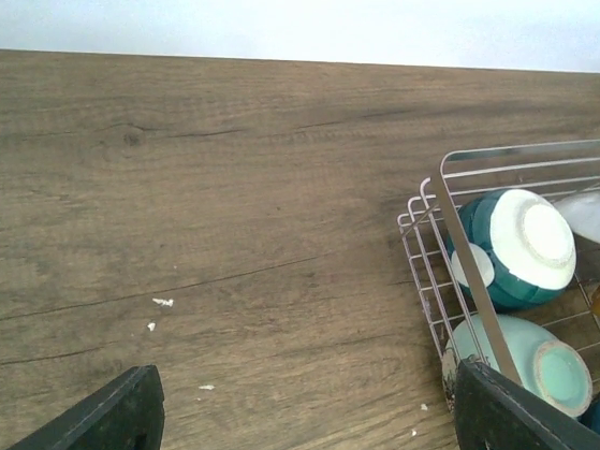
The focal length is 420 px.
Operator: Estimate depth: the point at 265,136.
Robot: It's 40.7 cm away.
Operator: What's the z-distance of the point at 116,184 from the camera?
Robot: The point at 116,184 sits about 34.2 cm away.
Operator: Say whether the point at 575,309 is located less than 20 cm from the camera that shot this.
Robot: nope
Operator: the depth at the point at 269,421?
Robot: 30.8 cm from the camera.
